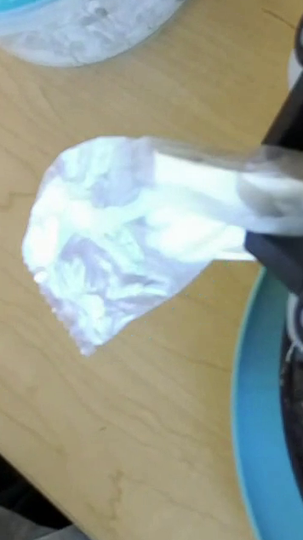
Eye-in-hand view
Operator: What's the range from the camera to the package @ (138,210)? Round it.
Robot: 17 centimetres
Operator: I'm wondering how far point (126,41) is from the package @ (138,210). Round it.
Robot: 16 centimetres
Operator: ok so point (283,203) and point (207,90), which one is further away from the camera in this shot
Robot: Point (207,90)
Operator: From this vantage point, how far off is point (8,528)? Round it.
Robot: 31 centimetres
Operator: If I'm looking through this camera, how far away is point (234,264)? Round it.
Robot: 28 centimetres
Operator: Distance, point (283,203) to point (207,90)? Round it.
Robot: 17 centimetres
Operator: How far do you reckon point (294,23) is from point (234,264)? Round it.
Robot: 11 centimetres
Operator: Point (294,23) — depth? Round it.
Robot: 29 centimetres
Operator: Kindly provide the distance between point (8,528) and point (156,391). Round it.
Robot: 11 centimetres
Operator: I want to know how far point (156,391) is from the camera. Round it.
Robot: 28 centimetres
